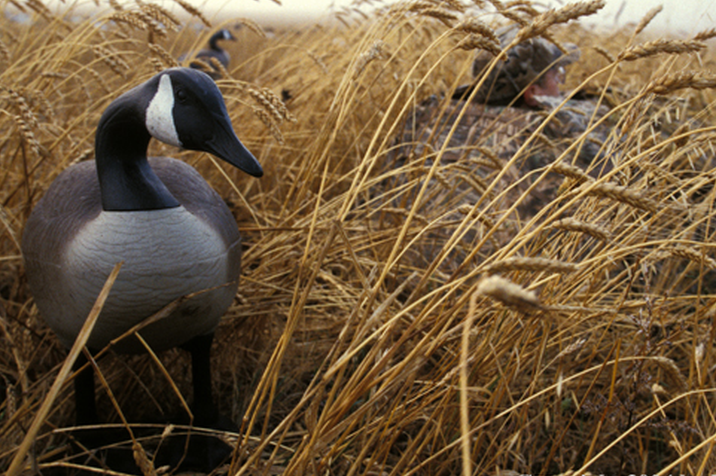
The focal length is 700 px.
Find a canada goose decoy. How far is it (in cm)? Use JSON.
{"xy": [142, 232], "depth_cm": 91.1}
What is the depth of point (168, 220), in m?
0.927
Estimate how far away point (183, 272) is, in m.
0.919
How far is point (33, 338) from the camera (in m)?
1.218
